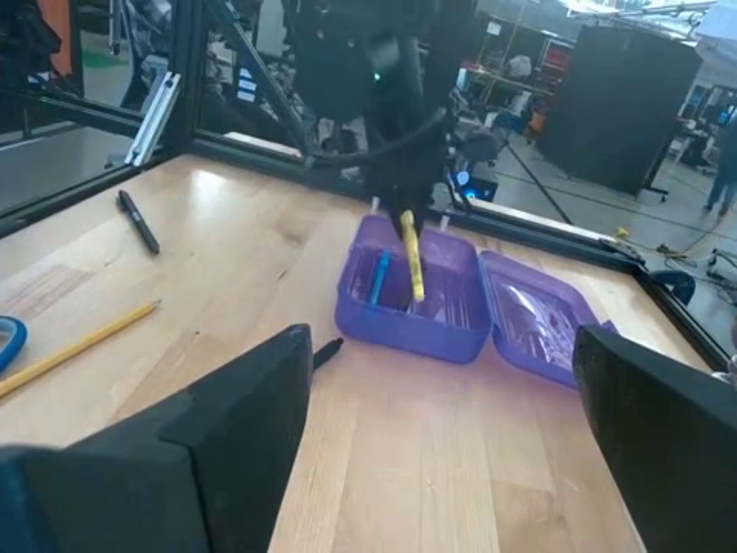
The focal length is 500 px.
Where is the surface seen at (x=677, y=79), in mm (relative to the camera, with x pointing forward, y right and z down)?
(4187, 2716, -1733)

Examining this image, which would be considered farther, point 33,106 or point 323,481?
point 33,106

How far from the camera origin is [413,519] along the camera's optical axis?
28.1 centimetres

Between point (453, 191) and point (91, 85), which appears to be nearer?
point (453, 191)

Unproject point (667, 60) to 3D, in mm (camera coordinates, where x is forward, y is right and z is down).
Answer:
(4161, 2602, -1881)

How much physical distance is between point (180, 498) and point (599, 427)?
0.245ft

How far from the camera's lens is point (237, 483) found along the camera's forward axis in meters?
0.075

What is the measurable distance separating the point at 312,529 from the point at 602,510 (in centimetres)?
19.2

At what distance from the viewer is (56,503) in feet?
0.137

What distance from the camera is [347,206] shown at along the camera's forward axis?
0.716m

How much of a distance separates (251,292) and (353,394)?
0.478 ft

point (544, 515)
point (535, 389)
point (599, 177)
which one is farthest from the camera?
point (599, 177)

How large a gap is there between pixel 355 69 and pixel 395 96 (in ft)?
0.175

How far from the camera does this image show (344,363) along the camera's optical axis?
0.395 meters

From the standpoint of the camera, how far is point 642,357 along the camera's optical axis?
86mm

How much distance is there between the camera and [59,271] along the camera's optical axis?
41.4 cm

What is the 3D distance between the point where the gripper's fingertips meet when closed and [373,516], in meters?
0.206

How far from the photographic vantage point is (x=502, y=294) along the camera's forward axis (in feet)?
1.875

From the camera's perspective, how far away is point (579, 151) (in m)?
4.619

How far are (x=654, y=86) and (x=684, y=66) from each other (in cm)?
26.9

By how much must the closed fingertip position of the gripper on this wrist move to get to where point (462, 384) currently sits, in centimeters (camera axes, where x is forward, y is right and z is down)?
(29.8, 6.0, 7.0)

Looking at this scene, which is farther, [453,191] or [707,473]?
[453,191]

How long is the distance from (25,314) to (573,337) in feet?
1.597

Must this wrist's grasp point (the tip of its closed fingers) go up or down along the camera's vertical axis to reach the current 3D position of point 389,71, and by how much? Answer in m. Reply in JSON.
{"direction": "up", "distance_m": 0.171}

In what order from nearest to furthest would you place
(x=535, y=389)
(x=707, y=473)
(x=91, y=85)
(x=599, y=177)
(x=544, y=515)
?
1. (x=707, y=473)
2. (x=544, y=515)
3. (x=535, y=389)
4. (x=91, y=85)
5. (x=599, y=177)

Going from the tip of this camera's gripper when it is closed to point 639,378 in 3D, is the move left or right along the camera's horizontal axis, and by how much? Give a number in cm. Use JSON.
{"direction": "right", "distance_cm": 2.8}

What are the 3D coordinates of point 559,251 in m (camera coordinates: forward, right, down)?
(0.754, 0.295, -0.039)
